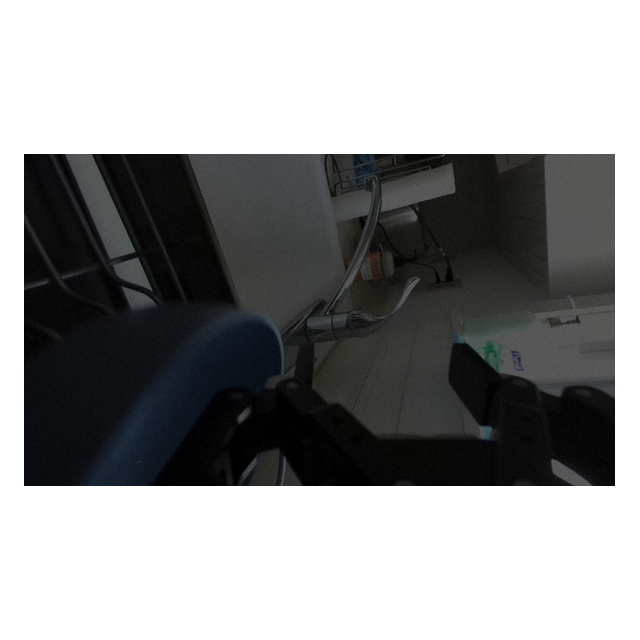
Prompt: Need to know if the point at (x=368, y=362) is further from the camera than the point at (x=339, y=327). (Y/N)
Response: Y.

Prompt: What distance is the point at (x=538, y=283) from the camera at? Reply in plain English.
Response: The point at (x=538, y=283) has a depth from the camera of 89.2 centimetres.

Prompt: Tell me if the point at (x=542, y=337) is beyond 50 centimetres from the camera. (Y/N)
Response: Y.

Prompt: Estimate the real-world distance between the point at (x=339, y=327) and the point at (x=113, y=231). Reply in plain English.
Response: The Euclidean distance from the point at (x=339, y=327) to the point at (x=113, y=231) measures 37.0 centimetres.

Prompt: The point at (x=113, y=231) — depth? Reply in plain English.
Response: The estimated depth of the point at (x=113, y=231) from the camera is 21.4 centimetres.

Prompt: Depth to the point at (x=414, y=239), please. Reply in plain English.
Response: The camera sees the point at (x=414, y=239) at a depth of 113.9 centimetres.

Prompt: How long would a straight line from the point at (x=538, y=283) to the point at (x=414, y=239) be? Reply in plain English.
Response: As the crow flies, the point at (x=538, y=283) to the point at (x=414, y=239) is 39.7 centimetres.

